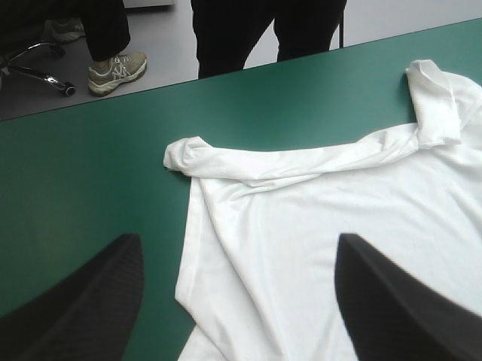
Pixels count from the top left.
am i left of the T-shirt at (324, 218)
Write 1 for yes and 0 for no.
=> 1
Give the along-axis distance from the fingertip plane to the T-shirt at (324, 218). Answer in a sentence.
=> Counting only the direction the gripper points, the T-shirt at (324, 218) is ahead of the jaw tips by 0.342 m.
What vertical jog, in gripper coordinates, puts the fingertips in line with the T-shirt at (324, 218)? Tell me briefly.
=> The gripper should go 0.178 m down.
